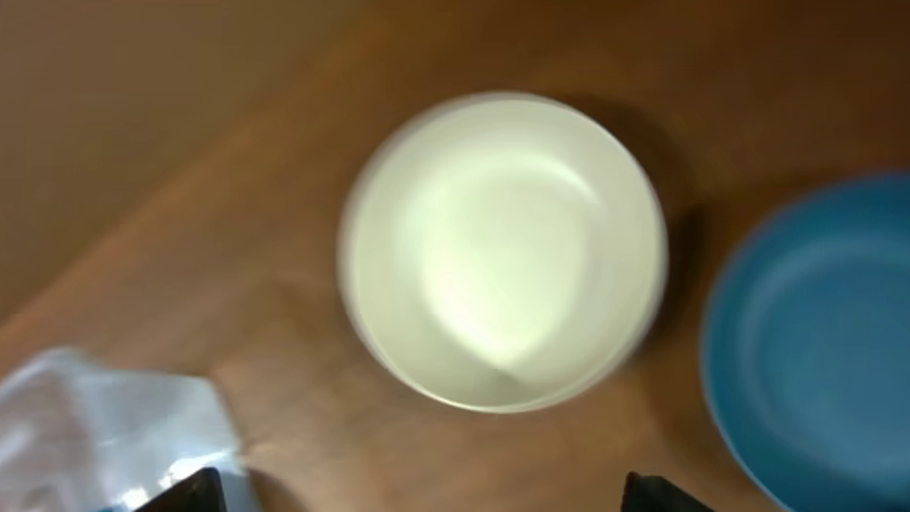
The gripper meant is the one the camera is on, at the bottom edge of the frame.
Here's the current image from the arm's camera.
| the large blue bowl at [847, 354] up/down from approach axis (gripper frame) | down: 10.2 cm |
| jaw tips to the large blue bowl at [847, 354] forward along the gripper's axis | 21.8 cm |
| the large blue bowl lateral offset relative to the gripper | right: 24.5 cm |
